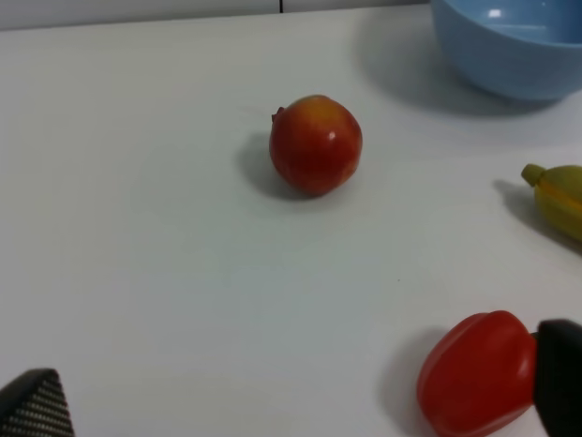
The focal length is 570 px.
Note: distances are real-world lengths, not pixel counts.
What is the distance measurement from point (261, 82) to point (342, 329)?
0.281 metres

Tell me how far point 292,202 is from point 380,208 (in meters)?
0.071

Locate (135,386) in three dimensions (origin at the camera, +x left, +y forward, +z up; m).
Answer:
(0.097, 0.357, -0.104)

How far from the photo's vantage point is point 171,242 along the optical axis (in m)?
0.431

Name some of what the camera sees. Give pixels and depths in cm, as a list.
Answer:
- red apple [316,143]: 42.4 cm
- yellow corn cob [562,198]: 41.4 cm
- light blue bowl [516,45]: 43.5 cm
- red bell pepper [476,375]: 31.0 cm
- white table [159,266]: 41.7 cm

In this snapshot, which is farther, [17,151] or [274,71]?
[274,71]

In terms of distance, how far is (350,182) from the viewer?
473mm

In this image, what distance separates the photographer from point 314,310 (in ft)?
1.288

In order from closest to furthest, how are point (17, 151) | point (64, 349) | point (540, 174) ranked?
point (64, 349), point (540, 174), point (17, 151)

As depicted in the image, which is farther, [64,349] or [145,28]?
[145,28]

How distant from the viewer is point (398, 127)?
0.519m

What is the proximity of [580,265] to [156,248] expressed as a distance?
0.311 m

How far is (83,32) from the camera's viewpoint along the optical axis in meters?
0.617

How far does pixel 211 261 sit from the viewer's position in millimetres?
420

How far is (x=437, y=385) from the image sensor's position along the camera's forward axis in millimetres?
317

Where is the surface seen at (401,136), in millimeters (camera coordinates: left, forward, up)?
(-99, 510, 73)

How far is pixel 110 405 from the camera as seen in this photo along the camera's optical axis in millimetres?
349

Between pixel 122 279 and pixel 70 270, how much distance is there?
39mm
